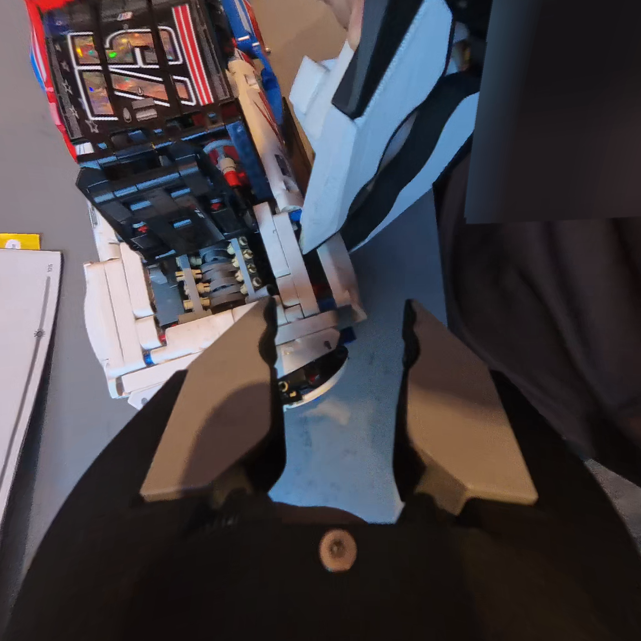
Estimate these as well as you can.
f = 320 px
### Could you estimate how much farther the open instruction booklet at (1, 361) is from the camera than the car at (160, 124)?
Approximately 0.056 m.

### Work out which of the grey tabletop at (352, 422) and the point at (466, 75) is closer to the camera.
Closer: the point at (466, 75)

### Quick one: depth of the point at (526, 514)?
Approximately 0.054 m.

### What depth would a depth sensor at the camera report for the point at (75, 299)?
0.214 m, roughly.

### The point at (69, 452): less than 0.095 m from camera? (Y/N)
N

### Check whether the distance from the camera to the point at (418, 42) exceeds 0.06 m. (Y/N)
Y

